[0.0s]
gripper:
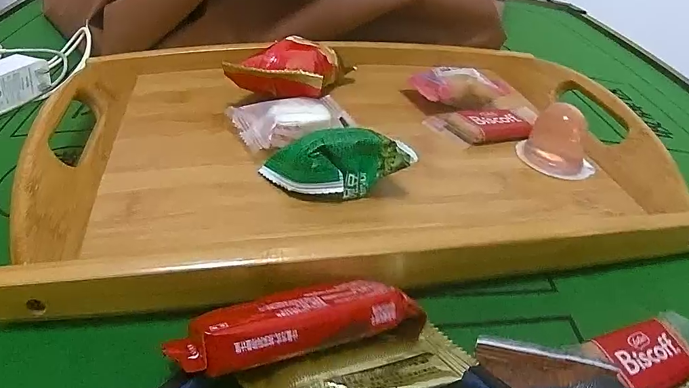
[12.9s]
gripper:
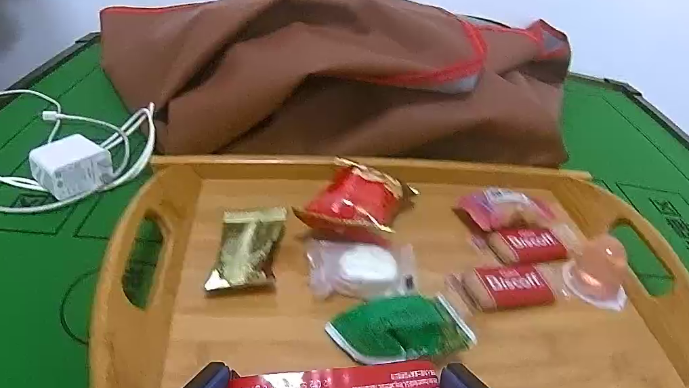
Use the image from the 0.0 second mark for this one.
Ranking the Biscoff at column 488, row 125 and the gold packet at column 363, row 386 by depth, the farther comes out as the Biscoff.
